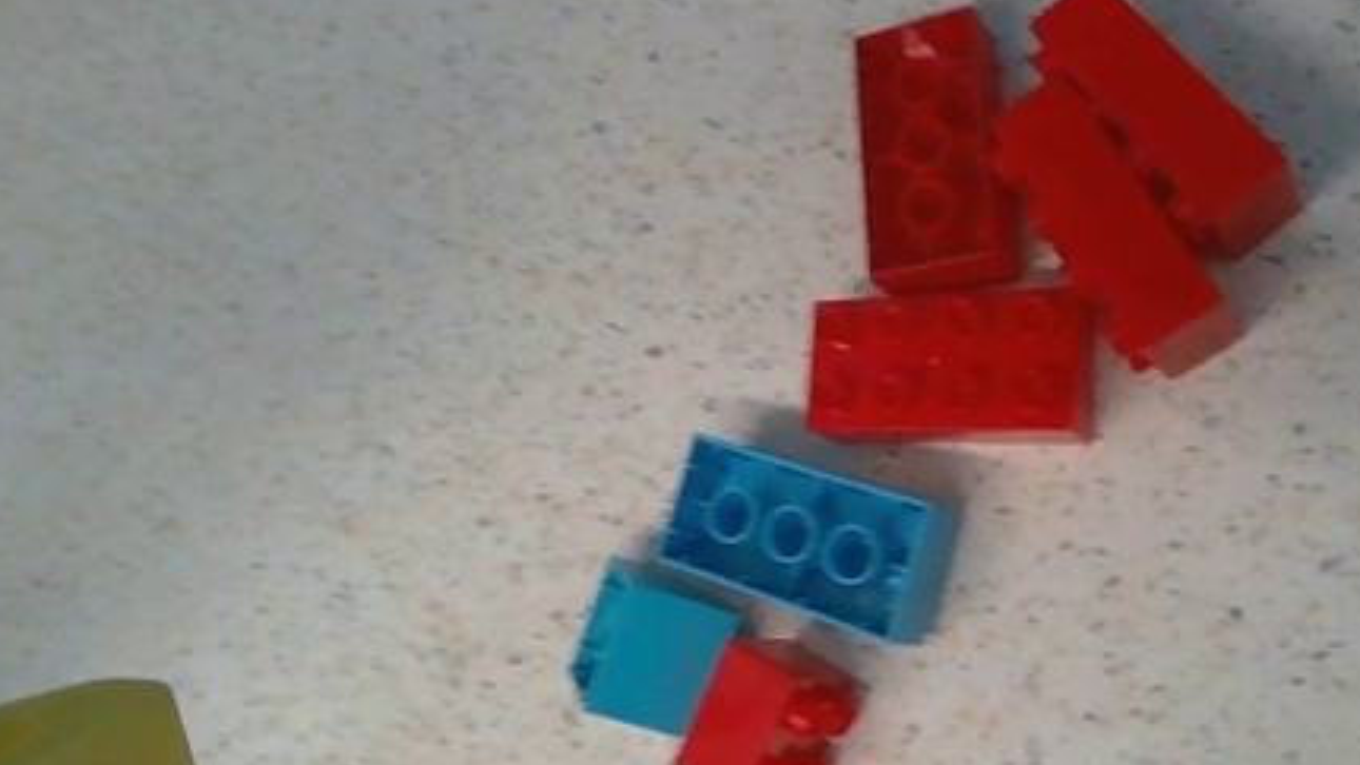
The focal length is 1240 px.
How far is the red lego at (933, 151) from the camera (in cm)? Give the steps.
True size ≈ 6.7 cm
Edge pixels: (919, 19), (948, 286)
Size in pixels = √((948 − 919)² + (286 − 19)²) = 269 px
Depth = focal length × true size ÷ size in pixels = 1240 × 6.7 ÷ 269 = 30.9 cm
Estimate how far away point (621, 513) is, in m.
0.330
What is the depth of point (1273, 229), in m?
0.267
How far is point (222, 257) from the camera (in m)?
0.435
